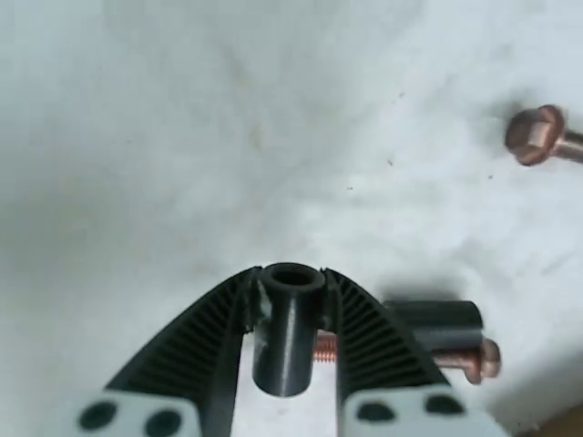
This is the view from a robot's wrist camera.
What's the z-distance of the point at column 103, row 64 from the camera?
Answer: 13.2 cm
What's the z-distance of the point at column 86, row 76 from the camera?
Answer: 13.3 cm
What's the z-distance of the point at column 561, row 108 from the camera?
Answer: 13.8 cm
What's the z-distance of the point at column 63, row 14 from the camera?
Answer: 12.7 cm
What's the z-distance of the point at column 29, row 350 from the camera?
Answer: 15.8 cm
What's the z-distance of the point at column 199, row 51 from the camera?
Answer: 13.1 cm
